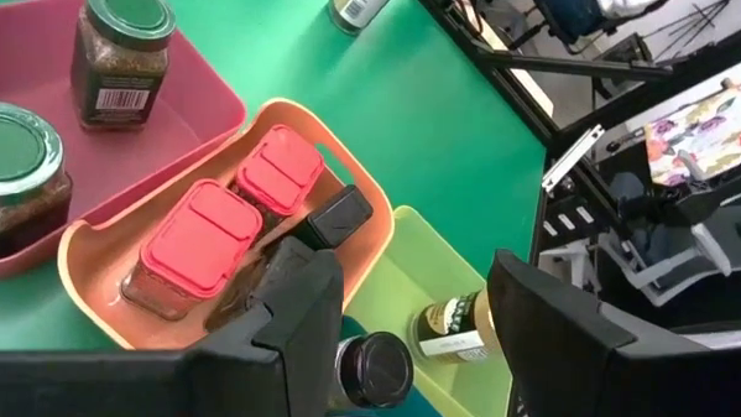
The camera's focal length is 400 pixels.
left/right shift for the orange tray at (99, 248) - left 7.0 inches
the dark jar at (124, 20) alignment move from the gripper's centerline - left 6.0 inches and up 3.0 inches
the orange tray at (99, 248) depth along approach from the fingertips - 4.6 inches
required lateral move for the pink tray at (121, 165) - left
the pink tray at (121, 165) along-axis offset from fingertips - 7.4 inches
